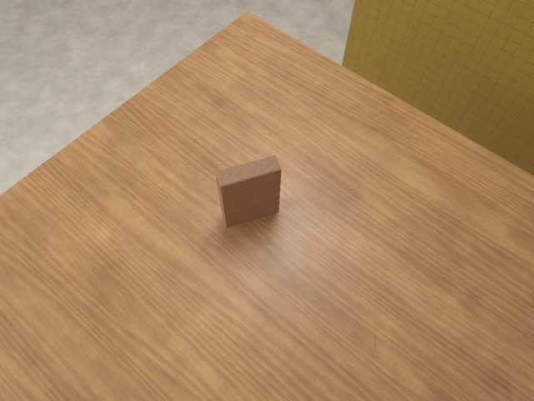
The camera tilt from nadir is 30 deg.
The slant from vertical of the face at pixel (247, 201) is 0 deg.
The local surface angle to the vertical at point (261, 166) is 90 deg.
